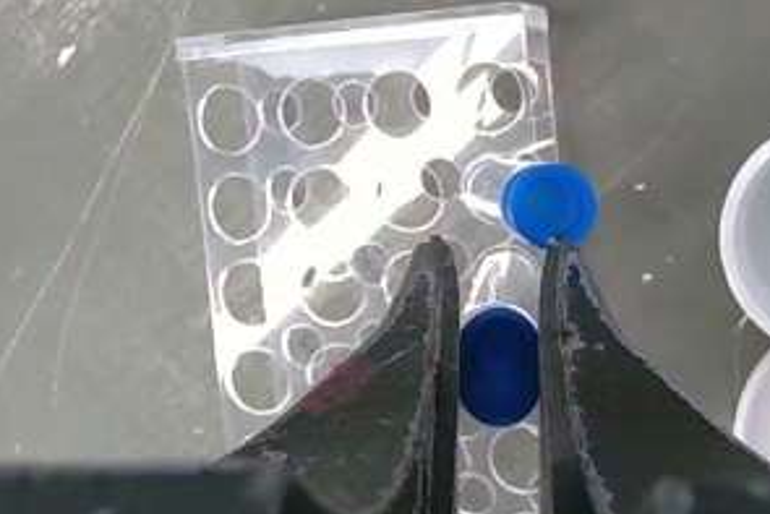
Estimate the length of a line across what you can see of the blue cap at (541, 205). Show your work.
True size ≈ 1.4 cm
Edge pixels: (502, 210), (595, 199)
Size in the image = √((595 − 502)² + (210 − 199)²) = 94 px
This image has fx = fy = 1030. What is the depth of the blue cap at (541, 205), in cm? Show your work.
Depth = focal length × true size / size in the image = 1030 × 1.4 / 94 = 15.3 cm
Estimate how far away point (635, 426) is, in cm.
8.3
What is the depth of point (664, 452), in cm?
7.7
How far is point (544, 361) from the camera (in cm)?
10.0
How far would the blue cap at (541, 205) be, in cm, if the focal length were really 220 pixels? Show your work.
Depth = focal length × true size / size in the image = 220 × 1.4 / 94 = 3.3 cm
